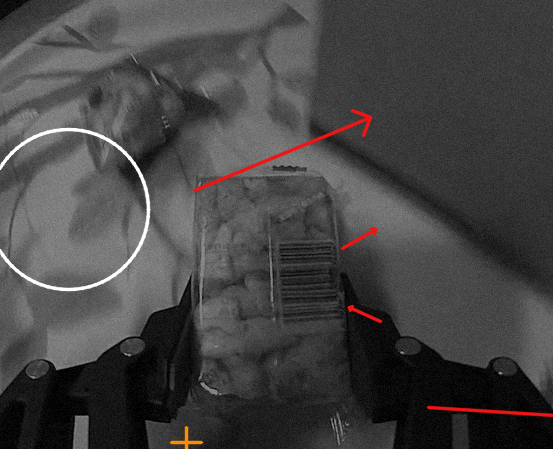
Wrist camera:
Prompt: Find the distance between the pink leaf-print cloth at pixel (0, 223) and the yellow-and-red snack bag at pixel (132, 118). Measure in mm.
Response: 98

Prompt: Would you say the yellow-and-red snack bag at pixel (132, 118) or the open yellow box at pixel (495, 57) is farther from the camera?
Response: yellow-and-red snack bag

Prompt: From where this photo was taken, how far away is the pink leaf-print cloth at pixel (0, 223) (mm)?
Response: 138

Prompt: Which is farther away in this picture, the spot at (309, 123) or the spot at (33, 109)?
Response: spot at (33, 109)

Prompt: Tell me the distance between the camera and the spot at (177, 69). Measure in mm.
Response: 185

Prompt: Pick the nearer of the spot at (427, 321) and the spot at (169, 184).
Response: spot at (427, 321)

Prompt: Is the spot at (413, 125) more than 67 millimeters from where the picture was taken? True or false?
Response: True

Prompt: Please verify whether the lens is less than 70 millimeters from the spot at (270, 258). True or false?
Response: False

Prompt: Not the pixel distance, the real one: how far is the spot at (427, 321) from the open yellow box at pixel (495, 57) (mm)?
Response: 98

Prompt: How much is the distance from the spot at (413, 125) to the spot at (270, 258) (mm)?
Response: 68

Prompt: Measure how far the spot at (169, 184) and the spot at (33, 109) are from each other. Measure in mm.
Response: 129

